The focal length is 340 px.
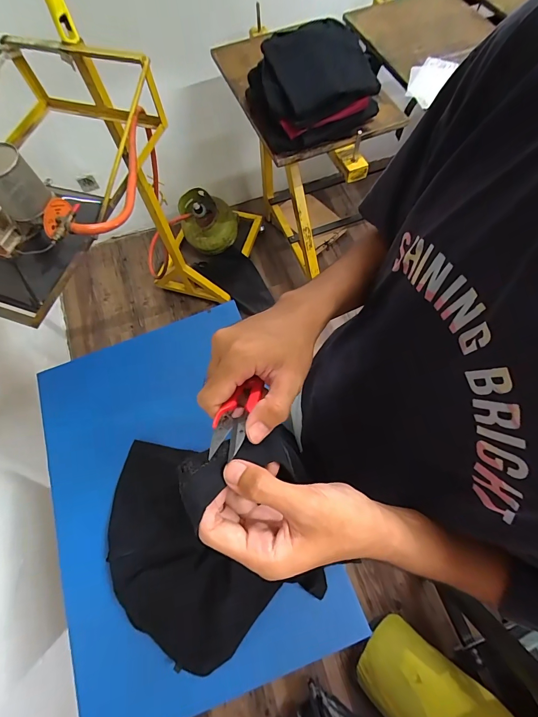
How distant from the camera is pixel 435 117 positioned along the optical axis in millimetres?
277

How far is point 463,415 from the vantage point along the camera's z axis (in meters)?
0.252

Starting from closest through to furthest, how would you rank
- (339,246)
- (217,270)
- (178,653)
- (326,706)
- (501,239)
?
(501,239), (178,653), (326,706), (217,270), (339,246)

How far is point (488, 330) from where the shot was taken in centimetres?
22.6

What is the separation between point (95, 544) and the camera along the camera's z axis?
29.62 inches

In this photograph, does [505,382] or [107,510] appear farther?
[107,510]

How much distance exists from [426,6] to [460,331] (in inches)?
63.80

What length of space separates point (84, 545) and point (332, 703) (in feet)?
2.858

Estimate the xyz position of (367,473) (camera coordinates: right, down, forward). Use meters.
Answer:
(0.099, 0.116, 0.341)

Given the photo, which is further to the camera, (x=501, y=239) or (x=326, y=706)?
(x=326, y=706)

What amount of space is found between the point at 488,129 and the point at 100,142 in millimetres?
1134

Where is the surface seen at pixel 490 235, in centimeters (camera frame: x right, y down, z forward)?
(14.3, -7.9, 21.7)

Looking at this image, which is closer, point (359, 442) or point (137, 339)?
point (359, 442)

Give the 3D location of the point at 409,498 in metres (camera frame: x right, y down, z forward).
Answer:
(0.127, 0.126, 0.303)

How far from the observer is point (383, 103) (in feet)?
3.185

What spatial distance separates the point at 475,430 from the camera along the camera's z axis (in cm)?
24.5

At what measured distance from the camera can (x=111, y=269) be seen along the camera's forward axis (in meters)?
1.831

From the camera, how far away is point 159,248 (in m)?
1.845

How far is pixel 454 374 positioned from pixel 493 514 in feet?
0.332

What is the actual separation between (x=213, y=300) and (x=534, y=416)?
5.127ft

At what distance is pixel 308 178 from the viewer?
1.881 metres

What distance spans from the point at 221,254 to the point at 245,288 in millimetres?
219

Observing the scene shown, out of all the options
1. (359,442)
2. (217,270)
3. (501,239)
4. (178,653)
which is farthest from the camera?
(217,270)
